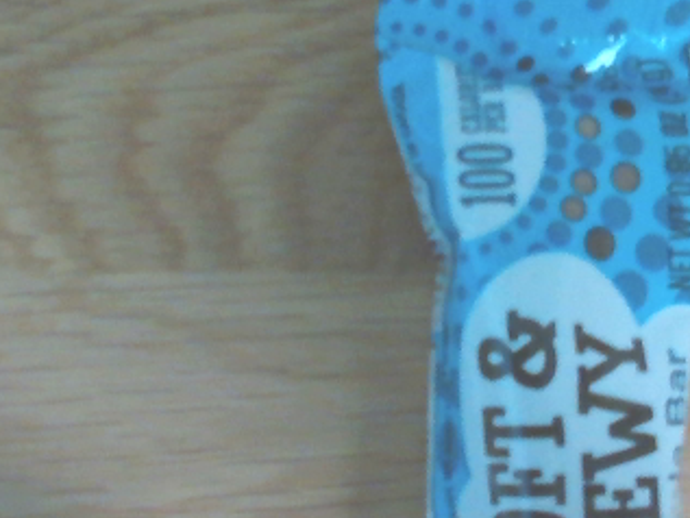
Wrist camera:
Estimate the distance between the camera and the protein bar near column 562, row 436.
14.1 centimetres.
i need the depth for point column 166, row 114
15.8 centimetres.
How far off is point column 395, row 109 from whoever took this picture?
15.0 centimetres.
Checking: how far is point column 438, row 305 from my camera right now?
15.4 centimetres.
How far away from the viewer does point column 382, row 177 sit?
16.1 centimetres.
In this image, is point column 373, row 214 over 10 centimetres away from the camera?
Yes.
In this image, is point column 103, row 1 over 37 centimetres away from the camera?
No.
Need depth of point column 42, row 173 from the camera.
15.6 centimetres.
